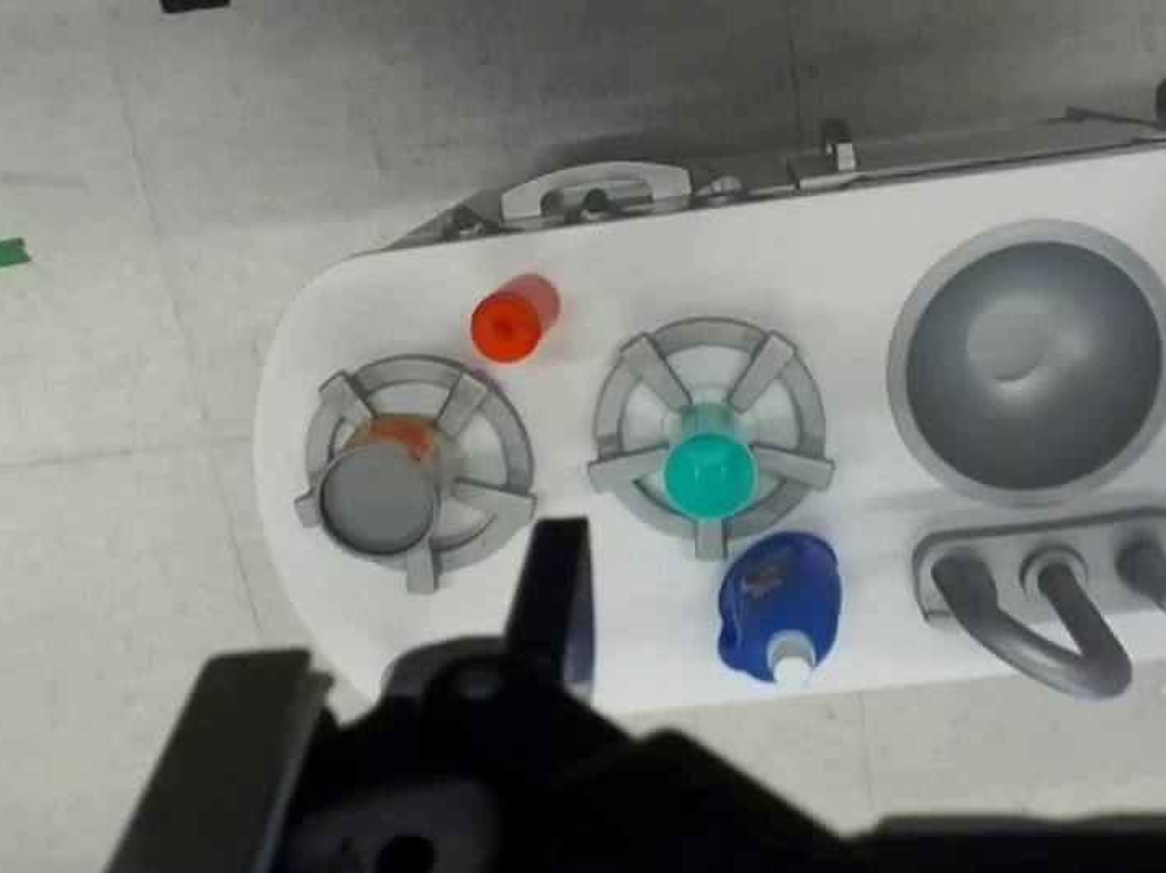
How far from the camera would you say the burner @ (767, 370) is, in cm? It's 65.9 cm away.
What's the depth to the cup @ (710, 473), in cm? Estimated at 65.0 cm.
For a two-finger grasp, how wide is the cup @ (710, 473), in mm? Approximately 48 mm.
